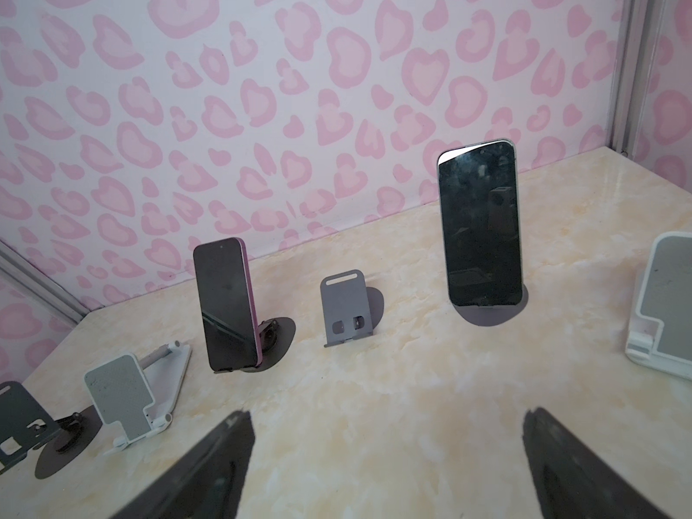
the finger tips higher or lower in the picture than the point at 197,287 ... lower
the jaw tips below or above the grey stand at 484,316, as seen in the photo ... below
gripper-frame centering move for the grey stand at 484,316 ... right by 114 millimetres, down by 111 millimetres
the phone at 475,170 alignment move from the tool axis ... right by 88 millimetres, up by 36 millimetres
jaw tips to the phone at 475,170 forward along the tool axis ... 215 millimetres
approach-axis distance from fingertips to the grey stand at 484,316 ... 201 millimetres
